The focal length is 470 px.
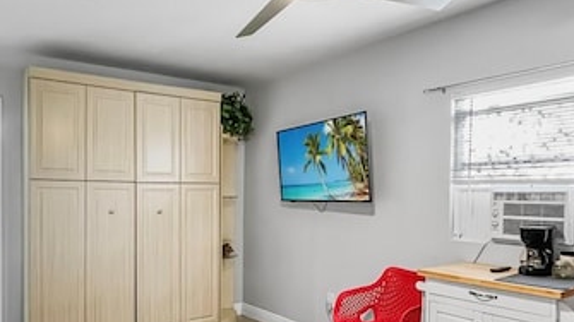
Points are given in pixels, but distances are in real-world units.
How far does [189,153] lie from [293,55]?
1256 millimetres

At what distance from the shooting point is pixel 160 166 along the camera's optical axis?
4115mm

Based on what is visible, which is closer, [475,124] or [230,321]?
[475,124]

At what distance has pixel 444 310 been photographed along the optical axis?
2679 millimetres

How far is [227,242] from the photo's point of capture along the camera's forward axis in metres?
4.84

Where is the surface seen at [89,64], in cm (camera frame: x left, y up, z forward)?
(176, 86, 414)

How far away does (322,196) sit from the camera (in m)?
4.04

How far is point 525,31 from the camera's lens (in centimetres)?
295

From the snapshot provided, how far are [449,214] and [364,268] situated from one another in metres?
0.85

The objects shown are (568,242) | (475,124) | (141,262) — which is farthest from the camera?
(141,262)

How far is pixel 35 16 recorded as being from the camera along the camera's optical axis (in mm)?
3063

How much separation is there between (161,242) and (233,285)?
3.92ft

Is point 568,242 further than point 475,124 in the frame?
No

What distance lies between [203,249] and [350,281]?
1.40 metres

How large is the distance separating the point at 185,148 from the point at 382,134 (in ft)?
5.71

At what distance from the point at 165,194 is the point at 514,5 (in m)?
2.89

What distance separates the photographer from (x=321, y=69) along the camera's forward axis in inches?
168

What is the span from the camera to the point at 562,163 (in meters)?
2.78

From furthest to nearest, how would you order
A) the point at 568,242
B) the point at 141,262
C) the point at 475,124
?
the point at 141,262 > the point at 475,124 > the point at 568,242

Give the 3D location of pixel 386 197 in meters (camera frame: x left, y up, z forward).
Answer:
(-0.72, -0.29, 3.64)

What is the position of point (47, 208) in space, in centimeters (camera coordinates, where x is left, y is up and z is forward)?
(188, -36, 349)

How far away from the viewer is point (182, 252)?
13.8 feet

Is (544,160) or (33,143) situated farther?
(33,143)
